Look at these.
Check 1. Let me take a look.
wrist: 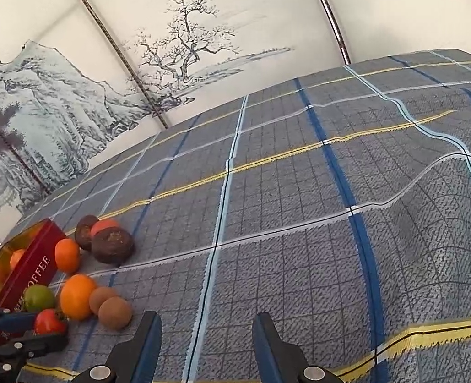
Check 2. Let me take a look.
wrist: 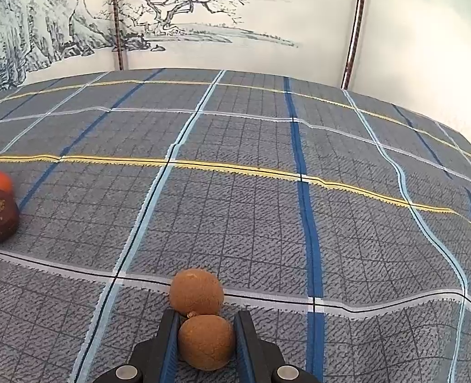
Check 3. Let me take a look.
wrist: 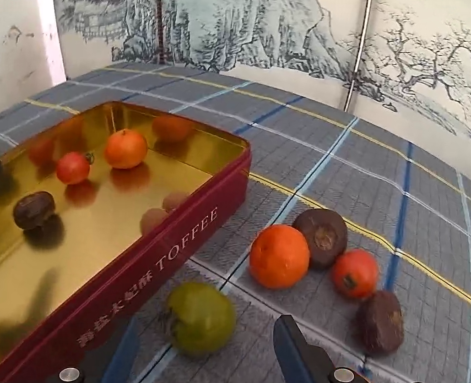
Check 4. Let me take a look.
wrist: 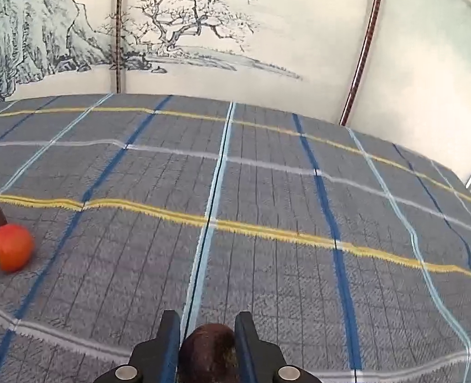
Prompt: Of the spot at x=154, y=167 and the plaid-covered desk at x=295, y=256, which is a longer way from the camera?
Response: the spot at x=154, y=167

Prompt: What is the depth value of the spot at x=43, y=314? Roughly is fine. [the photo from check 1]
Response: around 185 mm

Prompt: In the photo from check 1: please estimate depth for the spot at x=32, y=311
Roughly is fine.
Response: around 210 mm

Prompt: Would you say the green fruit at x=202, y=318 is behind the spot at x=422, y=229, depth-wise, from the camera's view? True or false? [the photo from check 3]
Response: false

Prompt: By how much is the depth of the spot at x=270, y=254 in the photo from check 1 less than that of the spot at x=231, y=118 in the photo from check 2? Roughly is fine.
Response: 112 mm

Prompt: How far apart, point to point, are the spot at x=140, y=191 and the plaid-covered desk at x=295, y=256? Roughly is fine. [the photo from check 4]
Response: around 137 mm

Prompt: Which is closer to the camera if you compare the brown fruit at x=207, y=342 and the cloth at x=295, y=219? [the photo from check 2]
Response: the brown fruit

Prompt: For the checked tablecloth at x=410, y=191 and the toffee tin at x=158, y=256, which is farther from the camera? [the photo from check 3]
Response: the checked tablecloth

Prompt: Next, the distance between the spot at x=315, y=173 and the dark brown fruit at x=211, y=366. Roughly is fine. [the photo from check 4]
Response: around 258 mm

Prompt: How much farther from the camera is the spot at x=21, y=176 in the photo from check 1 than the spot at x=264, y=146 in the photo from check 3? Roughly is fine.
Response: 463 mm

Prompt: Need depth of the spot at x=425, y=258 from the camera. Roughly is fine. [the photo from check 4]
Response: around 230 mm

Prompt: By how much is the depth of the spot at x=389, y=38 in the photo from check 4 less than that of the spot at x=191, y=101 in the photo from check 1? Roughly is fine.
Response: 227 mm

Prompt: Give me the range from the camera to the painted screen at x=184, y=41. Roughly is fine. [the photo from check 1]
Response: around 599 mm

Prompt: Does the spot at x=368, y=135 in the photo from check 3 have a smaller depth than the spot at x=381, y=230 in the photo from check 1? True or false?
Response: false

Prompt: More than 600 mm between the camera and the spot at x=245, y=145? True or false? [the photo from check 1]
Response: false

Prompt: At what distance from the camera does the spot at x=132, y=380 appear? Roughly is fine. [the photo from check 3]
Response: around 113 mm

